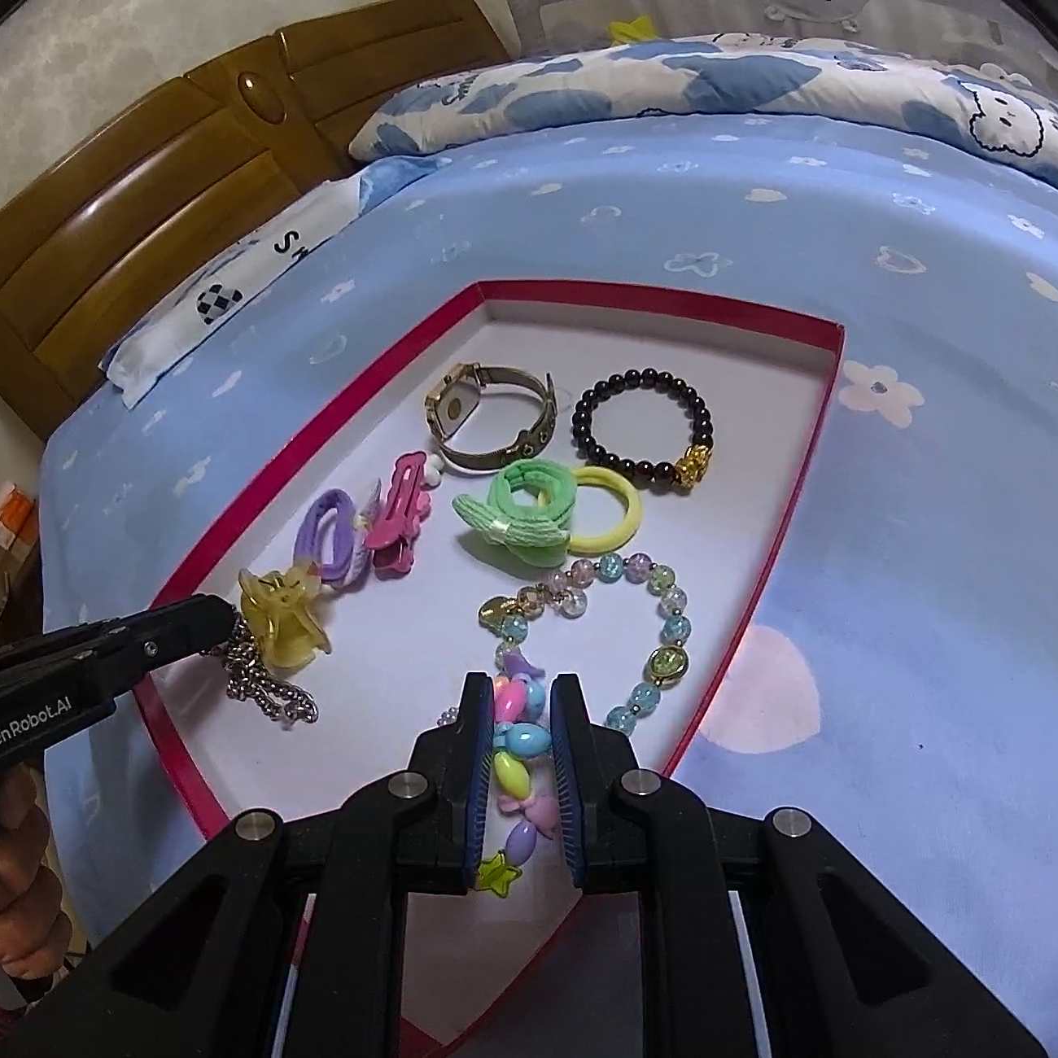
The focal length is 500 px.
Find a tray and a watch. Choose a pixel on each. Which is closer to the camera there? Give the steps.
Tray: pixel (408, 640), depth ≈ 17.1 cm
Watch: pixel (457, 395), depth ≈ 22.4 cm
Comparison: 17.1 < 22.4
Closer to the camera: tray
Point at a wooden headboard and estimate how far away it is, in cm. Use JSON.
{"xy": [218, 189], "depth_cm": 74.6}
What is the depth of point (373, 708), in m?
0.159
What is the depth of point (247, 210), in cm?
81.9
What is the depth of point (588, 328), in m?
0.249
